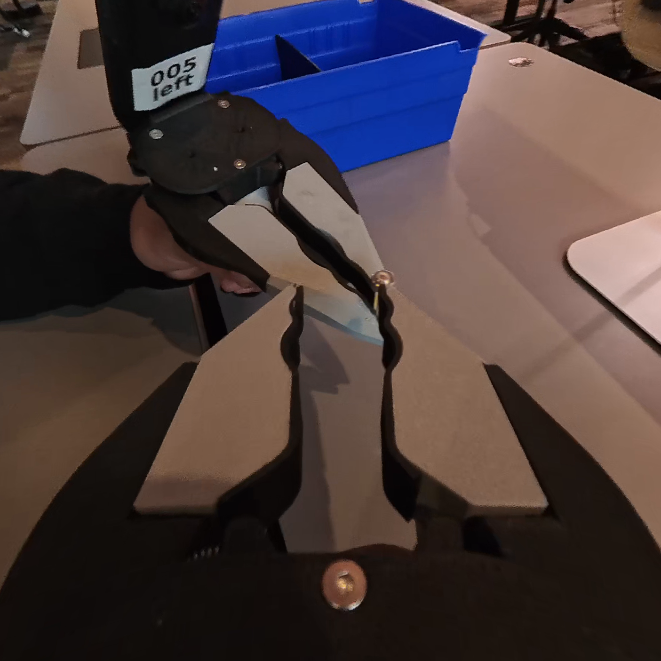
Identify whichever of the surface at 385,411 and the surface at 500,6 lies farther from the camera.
the surface at 500,6

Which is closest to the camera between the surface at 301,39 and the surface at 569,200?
the surface at 569,200

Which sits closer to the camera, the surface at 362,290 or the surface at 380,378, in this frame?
the surface at 362,290

